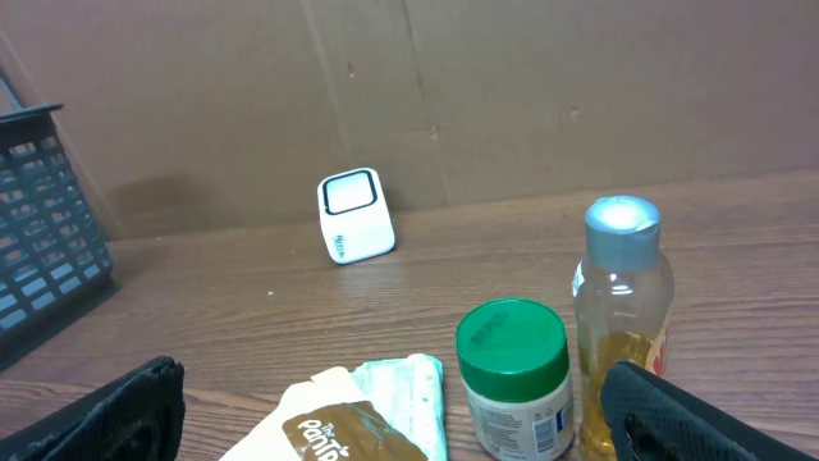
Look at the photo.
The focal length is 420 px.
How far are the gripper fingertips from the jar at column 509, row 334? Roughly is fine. 0.16 m, roughly.
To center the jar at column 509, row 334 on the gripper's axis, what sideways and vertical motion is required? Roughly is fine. Move 0.06 m right and 0.09 m down.
